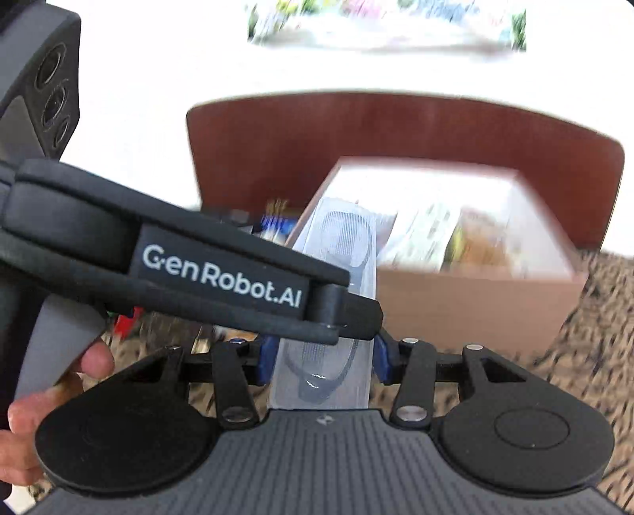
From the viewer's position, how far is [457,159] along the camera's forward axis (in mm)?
436

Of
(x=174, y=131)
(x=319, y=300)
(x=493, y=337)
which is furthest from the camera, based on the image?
(x=174, y=131)

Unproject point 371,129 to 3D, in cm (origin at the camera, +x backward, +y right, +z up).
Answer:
(-44.6, 7.6, 20.6)

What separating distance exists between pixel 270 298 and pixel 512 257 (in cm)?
38.7

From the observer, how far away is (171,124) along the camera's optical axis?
520 millimetres

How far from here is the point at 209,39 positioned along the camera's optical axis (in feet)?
1.353

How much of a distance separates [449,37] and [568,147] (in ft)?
0.910

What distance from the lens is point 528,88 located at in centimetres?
36.1

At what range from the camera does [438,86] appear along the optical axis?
1.336 feet

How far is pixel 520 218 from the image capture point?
1.152 feet

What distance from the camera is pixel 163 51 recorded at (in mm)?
429

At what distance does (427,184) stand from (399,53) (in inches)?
8.96

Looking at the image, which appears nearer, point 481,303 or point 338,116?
point 481,303

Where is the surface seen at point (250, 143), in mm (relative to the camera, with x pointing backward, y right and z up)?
(-504, -135, 207)

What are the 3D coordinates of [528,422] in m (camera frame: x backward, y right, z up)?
(-0.044, 0.043, -0.035)

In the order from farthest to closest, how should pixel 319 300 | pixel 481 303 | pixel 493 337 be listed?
pixel 493 337, pixel 481 303, pixel 319 300

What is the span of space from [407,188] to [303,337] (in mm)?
448

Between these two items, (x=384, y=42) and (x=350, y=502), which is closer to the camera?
(x=350, y=502)

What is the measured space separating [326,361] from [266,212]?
1.608 ft

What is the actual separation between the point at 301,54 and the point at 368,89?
13.4 centimetres

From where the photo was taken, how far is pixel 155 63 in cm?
44.6

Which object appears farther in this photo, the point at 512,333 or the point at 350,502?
the point at 512,333

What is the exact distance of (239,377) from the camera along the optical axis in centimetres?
7.2
